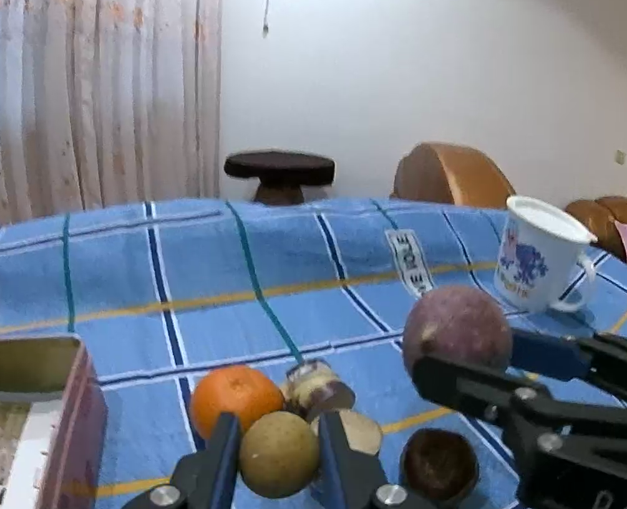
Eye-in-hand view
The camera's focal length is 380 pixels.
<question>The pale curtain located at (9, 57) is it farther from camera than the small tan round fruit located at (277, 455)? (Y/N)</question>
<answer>Y</answer>
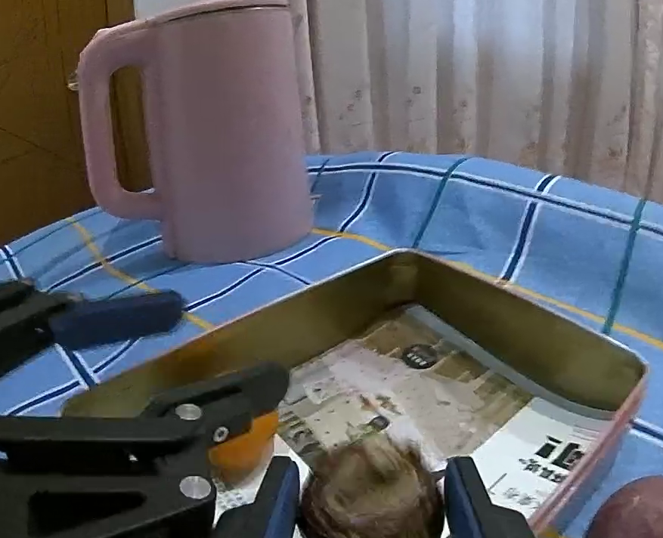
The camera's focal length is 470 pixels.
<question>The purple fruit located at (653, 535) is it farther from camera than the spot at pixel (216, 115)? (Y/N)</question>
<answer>N</answer>
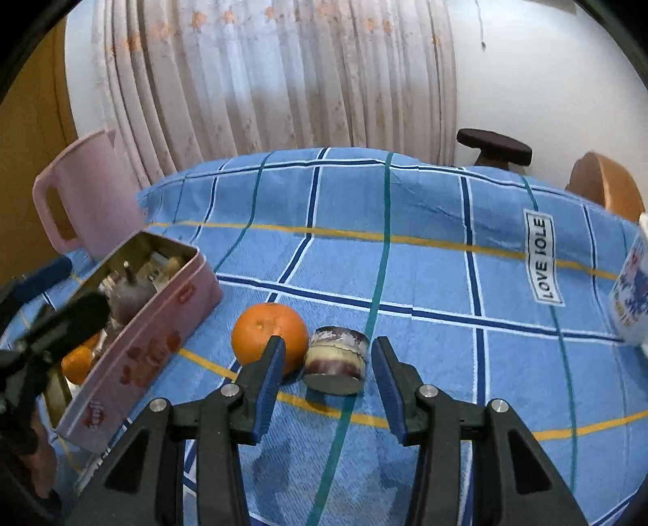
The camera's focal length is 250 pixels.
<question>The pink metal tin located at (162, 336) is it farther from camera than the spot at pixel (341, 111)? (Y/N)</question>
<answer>N</answer>
